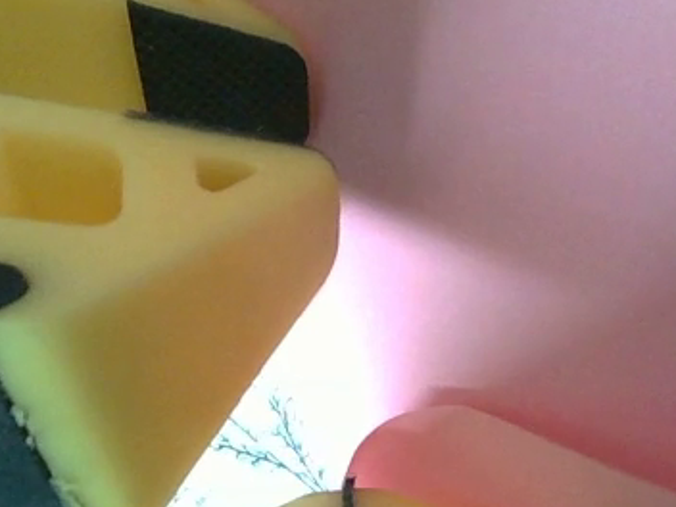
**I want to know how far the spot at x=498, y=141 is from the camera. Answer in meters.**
Looks like 0.078 m.

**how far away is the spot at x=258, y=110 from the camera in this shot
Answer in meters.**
Looks like 0.094 m.

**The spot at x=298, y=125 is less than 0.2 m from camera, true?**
yes

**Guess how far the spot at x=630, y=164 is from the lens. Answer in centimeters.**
The spot at x=630, y=164 sits about 6.8 cm away.

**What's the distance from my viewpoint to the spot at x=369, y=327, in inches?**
It's roughly 3.9 in from the lens.

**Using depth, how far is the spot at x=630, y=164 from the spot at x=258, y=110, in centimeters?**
I'd say 4.6 cm.

